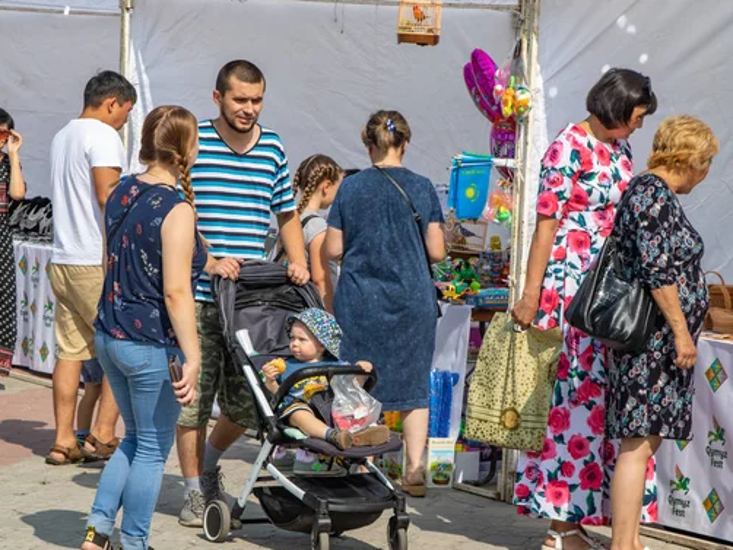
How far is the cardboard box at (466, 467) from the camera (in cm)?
1211.1
